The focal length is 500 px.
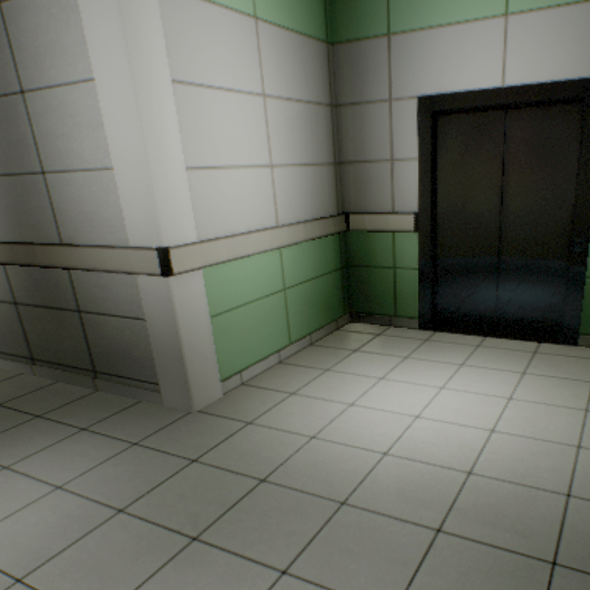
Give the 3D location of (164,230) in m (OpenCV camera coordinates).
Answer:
(-0.78, -0.37, 3.34)

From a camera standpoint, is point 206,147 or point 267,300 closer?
point 206,147

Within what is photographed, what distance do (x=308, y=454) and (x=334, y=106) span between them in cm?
340

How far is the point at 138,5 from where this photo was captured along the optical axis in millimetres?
3165

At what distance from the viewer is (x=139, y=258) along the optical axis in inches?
136

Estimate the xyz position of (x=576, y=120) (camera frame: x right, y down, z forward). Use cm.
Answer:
(225, -137, 390)

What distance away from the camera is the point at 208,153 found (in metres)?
3.66

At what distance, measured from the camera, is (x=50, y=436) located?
3.47m

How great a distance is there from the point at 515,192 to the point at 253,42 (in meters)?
2.39

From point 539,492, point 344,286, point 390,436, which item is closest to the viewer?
point 539,492

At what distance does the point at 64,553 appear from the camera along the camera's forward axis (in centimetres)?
229

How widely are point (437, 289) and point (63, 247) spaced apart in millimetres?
3195

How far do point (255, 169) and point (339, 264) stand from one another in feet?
4.90

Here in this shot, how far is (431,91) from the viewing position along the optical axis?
14.5 ft

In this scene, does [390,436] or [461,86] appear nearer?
[390,436]

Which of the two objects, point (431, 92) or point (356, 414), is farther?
point (431, 92)

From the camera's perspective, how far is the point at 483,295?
15.2 ft

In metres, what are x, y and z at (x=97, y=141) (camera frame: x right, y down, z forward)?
(-1.18, -0.91, 3.46)

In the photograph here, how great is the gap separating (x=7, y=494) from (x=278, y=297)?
7.67 ft

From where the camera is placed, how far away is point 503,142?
14.0 ft

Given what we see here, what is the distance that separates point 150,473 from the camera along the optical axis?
2.87 metres

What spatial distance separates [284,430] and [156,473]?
796 mm

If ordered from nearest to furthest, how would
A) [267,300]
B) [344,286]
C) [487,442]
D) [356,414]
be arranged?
[487,442], [356,414], [267,300], [344,286]
